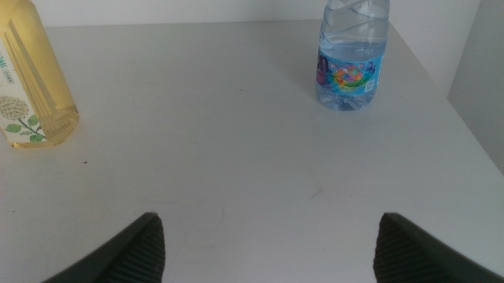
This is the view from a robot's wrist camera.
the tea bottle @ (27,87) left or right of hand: Left
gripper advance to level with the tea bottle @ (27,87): 21.1cm
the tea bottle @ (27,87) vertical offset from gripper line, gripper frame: 0.6cm up
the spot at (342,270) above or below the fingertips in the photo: Below
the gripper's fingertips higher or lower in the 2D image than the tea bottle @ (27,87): Lower
